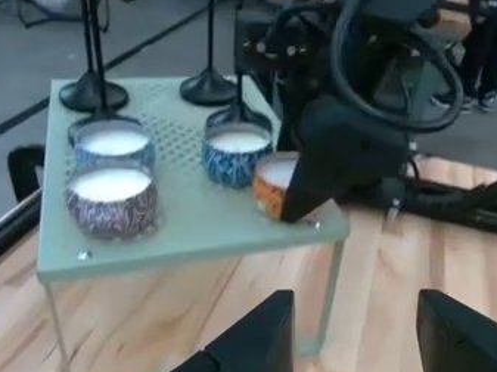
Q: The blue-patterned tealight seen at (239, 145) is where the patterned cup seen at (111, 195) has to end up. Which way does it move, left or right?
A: right
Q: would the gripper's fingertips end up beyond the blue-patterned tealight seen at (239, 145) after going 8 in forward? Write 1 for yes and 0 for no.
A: 0
